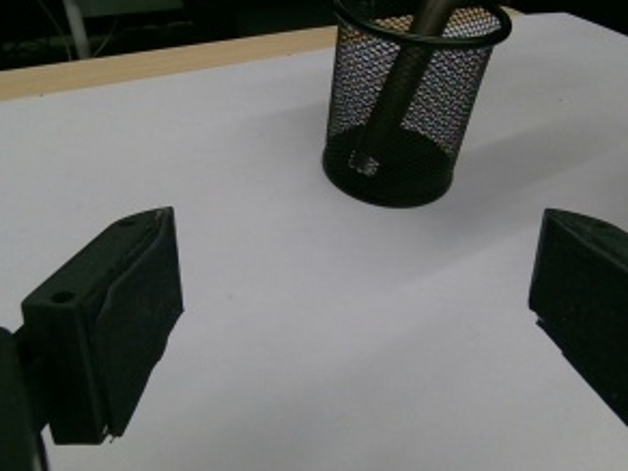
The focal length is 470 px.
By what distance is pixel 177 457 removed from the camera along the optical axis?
16.0cm

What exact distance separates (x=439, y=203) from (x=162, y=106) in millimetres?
205

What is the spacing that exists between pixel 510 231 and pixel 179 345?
0.186m

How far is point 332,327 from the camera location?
205mm

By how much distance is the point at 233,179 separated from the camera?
0.276m

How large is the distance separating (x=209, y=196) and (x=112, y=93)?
14.3cm

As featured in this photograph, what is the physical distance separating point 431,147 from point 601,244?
0.174 meters

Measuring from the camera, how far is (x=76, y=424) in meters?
0.072

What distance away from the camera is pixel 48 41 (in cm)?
159.4

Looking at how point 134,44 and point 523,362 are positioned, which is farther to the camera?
point 134,44

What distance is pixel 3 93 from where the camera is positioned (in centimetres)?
36.7

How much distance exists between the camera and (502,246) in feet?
0.825

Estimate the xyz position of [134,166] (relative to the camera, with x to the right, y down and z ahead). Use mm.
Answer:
(-107, -41, 278)

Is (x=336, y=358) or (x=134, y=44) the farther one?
(x=134, y=44)

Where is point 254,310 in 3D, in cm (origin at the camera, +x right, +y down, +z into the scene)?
(-2.6, 3.3, 20.8)

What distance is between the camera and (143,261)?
0.275ft

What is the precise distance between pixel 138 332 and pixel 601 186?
1.025 ft

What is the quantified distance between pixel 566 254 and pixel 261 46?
0.448 metres

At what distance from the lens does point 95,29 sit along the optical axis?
158.0cm

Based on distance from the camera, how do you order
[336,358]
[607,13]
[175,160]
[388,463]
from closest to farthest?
[388,463]
[336,358]
[175,160]
[607,13]

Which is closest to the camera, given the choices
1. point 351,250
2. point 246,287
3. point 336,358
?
point 336,358

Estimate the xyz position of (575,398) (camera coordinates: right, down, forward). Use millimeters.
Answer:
(107, 67, 187)

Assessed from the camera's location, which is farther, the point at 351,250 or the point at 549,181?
the point at 549,181
